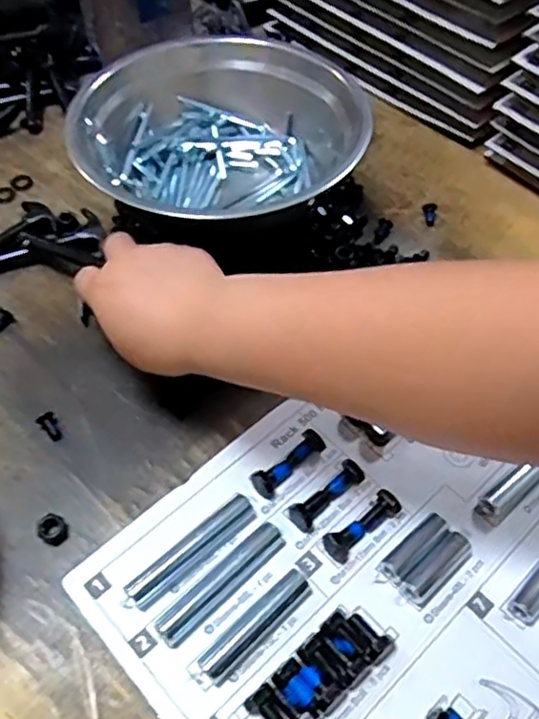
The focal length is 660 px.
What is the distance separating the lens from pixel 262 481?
404mm

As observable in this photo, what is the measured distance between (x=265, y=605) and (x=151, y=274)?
0.673 feet

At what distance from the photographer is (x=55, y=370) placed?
468 mm

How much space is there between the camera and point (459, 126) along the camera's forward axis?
2.068 feet

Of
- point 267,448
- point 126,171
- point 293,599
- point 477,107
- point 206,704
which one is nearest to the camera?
point 206,704

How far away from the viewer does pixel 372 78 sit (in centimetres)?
67.7

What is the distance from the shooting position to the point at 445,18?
0.583 meters

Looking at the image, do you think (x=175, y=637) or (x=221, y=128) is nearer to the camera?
(x=175, y=637)

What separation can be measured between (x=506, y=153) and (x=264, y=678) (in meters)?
0.486

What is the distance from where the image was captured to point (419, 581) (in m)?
0.375

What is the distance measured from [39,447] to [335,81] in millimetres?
346

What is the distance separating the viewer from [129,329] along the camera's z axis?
392mm

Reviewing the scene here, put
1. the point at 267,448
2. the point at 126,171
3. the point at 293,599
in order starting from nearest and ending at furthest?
the point at 293,599 < the point at 267,448 < the point at 126,171

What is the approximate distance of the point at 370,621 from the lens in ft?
1.214

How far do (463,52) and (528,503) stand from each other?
399 millimetres

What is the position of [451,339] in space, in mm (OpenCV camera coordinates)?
(82, -9, 298)

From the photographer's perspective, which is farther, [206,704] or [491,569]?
[491,569]

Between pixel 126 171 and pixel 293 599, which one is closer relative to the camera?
pixel 293 599

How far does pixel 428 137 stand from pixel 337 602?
18.12 inches

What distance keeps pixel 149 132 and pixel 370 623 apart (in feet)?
1.315

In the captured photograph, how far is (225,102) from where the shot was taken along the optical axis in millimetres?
548

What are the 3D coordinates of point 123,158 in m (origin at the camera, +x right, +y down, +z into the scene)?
(-0.113, -0.156, 0.512)

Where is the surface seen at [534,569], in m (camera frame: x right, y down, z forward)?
(0.155, 0.123, 0.383)
